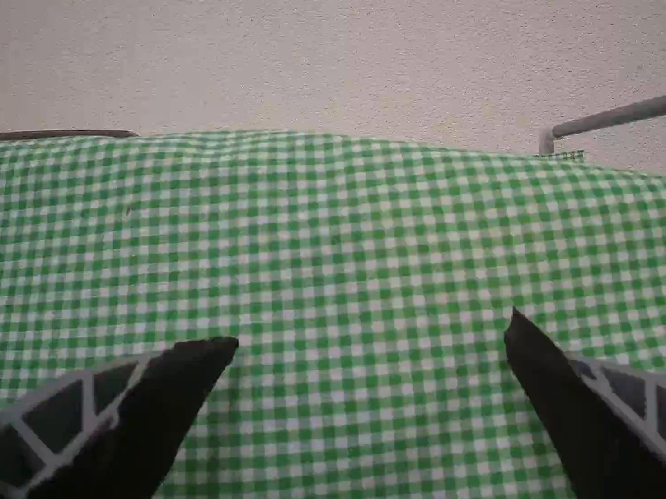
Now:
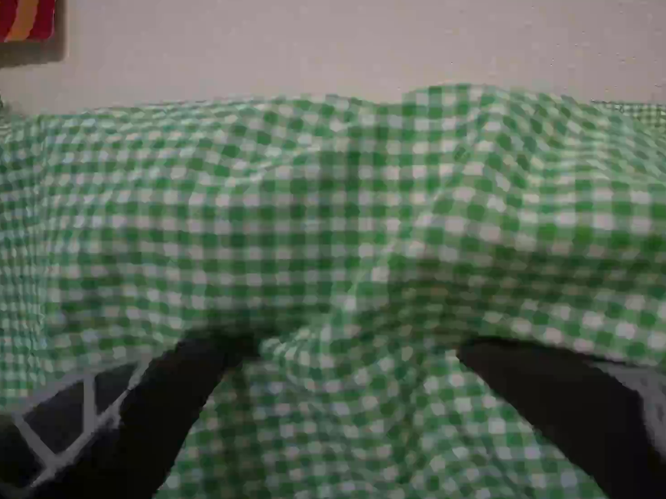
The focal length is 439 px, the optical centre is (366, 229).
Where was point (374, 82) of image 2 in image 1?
hidden
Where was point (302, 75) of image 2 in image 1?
hidden
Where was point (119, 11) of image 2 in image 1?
[23, 68]
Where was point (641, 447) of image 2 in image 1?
on the gripper
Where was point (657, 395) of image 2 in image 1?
on the gripper
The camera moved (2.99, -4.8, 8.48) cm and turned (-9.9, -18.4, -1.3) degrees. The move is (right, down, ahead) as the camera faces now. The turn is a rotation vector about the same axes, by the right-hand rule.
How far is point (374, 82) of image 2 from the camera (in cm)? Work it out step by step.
In image 1: hidden, so can't triangulate
Estimated depth ≈ 38.6 cm
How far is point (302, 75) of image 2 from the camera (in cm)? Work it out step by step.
In image 1: hidden, so can't triangulate
Estimated depth ≈ 41.0 cm
